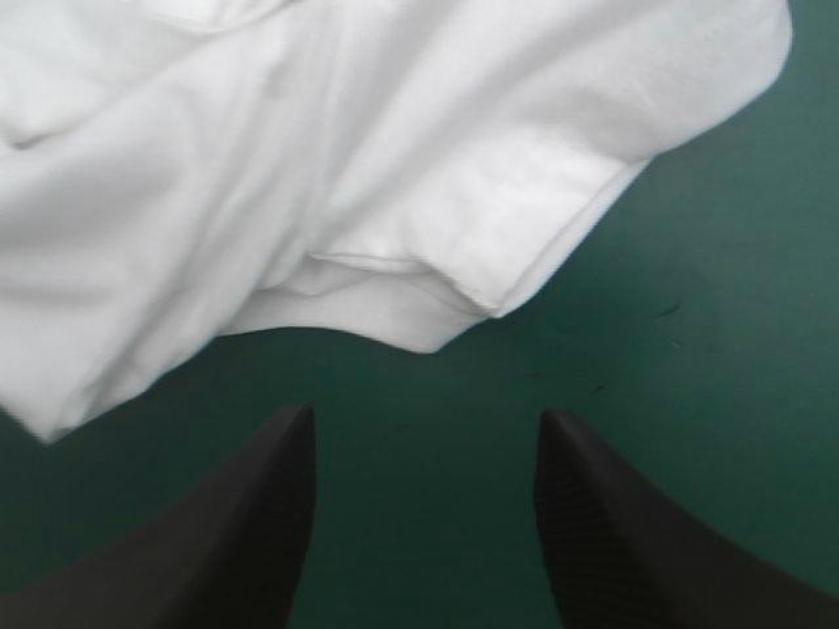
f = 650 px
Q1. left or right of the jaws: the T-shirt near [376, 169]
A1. left

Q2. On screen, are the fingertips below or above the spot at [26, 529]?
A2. above

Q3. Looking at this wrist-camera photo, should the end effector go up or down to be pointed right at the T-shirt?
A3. up

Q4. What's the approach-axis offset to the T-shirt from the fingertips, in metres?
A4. 0.084 metres

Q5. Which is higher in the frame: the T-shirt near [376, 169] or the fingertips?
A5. the T-shirt near [376, 169]

